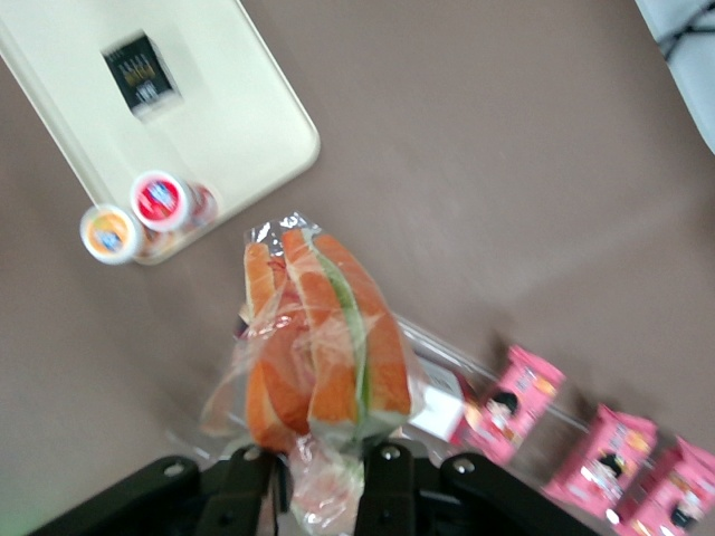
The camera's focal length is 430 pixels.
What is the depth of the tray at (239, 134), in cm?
50.8
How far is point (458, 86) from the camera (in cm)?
47.7
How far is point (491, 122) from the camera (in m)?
0.479
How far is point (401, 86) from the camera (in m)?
0.480
